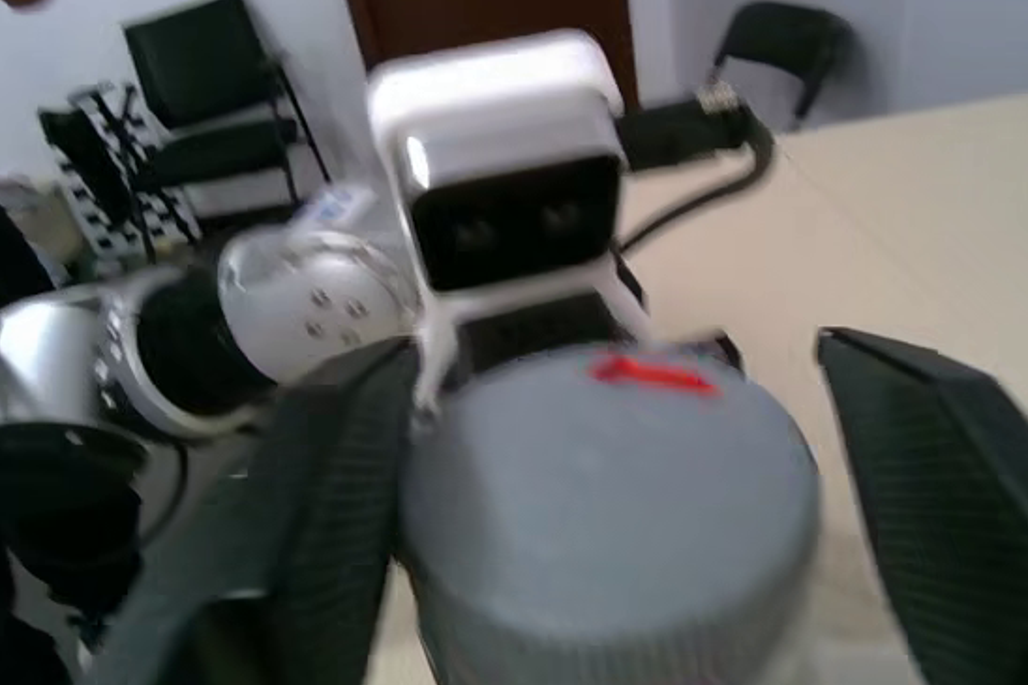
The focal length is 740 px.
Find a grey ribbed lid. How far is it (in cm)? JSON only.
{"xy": [604, 533], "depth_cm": 7.7}
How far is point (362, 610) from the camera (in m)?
0.074
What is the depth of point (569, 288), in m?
0.168
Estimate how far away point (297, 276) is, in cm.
23.8
